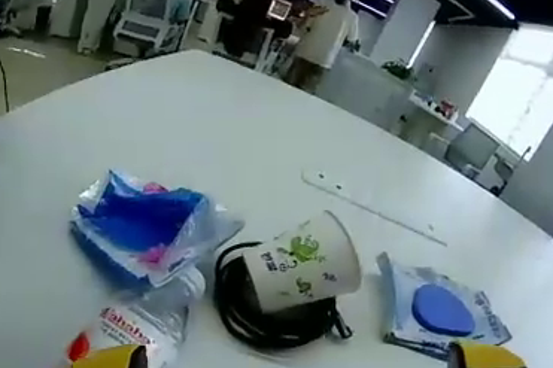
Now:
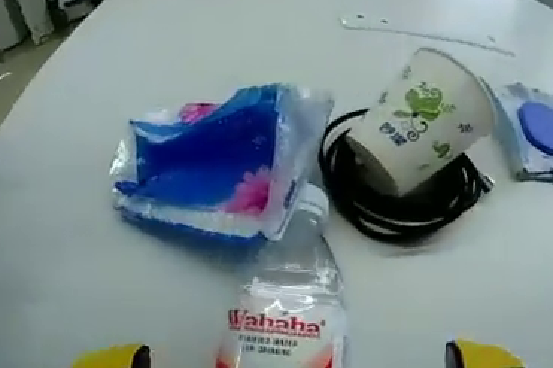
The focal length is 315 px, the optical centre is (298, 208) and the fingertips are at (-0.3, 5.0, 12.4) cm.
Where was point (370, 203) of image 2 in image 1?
[240, 309]
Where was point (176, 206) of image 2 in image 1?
[108, 240]
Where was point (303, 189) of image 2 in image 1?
[188, 268]
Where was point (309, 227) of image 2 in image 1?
[181, 293]
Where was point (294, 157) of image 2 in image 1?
[192, 244]
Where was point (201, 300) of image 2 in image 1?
[92, 307]
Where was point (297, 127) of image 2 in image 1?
[202, 226]
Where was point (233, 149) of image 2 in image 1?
[160, 223]
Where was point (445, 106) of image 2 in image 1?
[317, 255]
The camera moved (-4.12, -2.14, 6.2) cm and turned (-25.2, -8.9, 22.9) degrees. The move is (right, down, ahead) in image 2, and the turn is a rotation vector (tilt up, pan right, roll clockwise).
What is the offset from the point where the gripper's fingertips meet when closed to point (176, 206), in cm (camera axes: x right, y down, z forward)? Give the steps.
Match in image 1: (108, 240)
Lens distortion: too large to triangulate
Estimated depth: about 16.6 cm
Right of the camera: about -6.8 cm
Down from the camera: about -0.1 cm
From the fingertips = (right, down, depth) - fingertips = (-6.8, -0.1, 16.6) - (-0.3, 5.0, 12.4) = (-6.5, -5.1, 4.2) cm
Between the fingers? no
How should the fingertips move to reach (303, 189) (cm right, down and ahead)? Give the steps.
Match in image 1: (188, 268)
Lens distortion: too large to triangulate
Estimated depth: about 15.2 cm
Right of the camera = (x - centre x) * depth / focal length = (303 - 298) * 15.2 / 315 = 0.2 cm
Down from the camera = (y - centre y) * depth / focal length = (189 - 208) * 15.2 / 315 = -0.9 cm
From the fingertips = (right, down, depth) - fingertips = (0.2, -0.9, 15.2) - (-0.3, 5.0, 12.4) = (0.5, -5.9, 2.8) cm
Between the fingers? no
